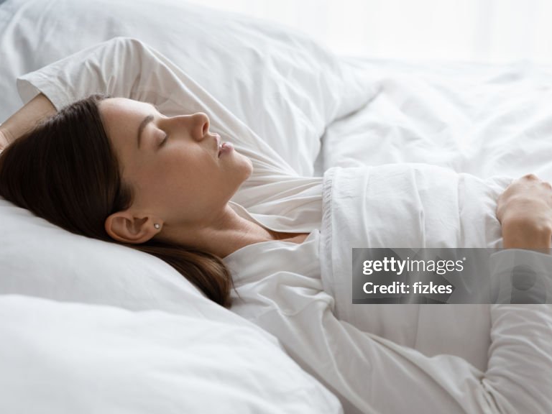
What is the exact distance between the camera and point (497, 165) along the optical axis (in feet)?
4.39

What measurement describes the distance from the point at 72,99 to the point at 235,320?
0.60 m

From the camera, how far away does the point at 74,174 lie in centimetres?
97

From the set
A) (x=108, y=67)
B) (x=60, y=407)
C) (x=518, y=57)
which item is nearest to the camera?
(x=60, y=407)

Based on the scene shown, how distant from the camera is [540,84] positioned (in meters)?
1.69

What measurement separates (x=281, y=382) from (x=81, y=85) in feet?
2.45

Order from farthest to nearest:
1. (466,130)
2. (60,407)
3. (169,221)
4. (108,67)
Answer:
(466,130) > (108,67) > (169,221) > (60,407)

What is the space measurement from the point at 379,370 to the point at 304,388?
133mm

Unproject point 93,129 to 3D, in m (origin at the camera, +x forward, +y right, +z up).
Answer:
(0.99, -0.28, 0.12)

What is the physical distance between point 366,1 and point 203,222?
1.67 meters

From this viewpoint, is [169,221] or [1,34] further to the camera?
[1,34]

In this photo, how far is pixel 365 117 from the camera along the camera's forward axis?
5.24 feet

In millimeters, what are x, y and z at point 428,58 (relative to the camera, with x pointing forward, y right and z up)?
(2496, 591, 574)

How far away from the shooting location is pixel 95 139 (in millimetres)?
985

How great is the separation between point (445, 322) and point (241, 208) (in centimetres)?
42

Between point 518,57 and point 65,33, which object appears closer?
point 65,33

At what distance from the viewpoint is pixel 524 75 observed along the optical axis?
1791mm

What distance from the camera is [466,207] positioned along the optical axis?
104 cm

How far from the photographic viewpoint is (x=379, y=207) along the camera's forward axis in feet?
3.39

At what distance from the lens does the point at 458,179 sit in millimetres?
1110

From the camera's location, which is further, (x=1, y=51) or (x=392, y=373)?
(x=1, y=51)

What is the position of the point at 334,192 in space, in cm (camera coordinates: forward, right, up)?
(109, 10, 2)

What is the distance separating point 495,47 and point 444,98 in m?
1.02
